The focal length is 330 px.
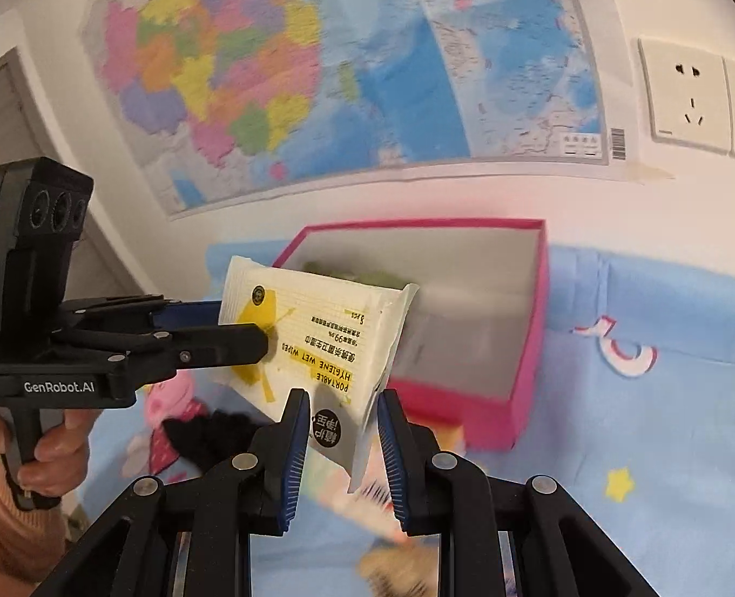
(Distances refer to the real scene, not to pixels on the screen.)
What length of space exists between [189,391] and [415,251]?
0.353 m

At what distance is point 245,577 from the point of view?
4.5cm

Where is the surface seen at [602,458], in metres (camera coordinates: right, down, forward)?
(0.183, 0.118, 0.185)

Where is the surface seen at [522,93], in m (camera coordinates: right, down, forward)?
(0.135, -0.176, 0.222)

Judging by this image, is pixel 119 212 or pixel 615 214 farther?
pixel 119 212

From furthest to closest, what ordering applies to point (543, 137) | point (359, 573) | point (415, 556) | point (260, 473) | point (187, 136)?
point (187, 136) → point (543, 137) → point (359, 573) → point (415, 556) → point (260, 473)

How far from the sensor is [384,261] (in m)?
0.387

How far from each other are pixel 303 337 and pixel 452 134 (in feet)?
0.829

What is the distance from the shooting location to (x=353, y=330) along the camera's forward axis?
0.422 feet

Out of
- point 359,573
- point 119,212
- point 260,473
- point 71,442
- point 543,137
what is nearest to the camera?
point 260,473

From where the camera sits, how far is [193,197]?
0.611 metres

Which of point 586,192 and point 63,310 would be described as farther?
point 586,192

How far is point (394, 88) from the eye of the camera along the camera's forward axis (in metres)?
0.278

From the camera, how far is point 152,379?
10.4 centimetres

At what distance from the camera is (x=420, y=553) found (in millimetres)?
160

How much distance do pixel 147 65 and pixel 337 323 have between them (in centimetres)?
63.0

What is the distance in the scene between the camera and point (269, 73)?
0.323m

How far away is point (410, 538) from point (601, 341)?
0.244 m

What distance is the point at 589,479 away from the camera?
0.178 meters

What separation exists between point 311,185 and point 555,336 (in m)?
0.348

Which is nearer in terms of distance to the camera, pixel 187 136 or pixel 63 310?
pixel 63 310

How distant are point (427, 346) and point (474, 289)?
0.278 feet

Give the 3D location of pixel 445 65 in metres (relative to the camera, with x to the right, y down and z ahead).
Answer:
(0.073, -0.209, 0.238)
